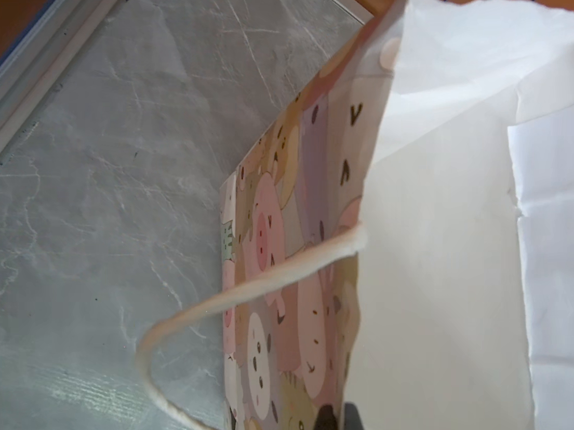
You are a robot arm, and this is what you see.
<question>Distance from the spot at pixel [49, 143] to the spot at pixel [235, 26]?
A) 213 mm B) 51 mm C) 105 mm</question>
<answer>A</answer>
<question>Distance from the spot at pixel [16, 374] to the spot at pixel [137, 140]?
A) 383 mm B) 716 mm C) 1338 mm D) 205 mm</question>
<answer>D</answer>
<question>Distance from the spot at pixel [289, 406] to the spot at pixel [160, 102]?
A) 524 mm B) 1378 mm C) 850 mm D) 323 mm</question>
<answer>D</answer>
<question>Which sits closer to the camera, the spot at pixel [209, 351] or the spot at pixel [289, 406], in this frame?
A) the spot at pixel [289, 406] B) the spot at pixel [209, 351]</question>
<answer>A</answer>
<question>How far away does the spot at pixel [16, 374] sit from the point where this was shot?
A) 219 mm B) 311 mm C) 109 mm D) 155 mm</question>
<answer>B</answer>
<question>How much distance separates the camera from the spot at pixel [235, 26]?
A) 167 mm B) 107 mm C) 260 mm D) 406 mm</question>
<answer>D</answer>
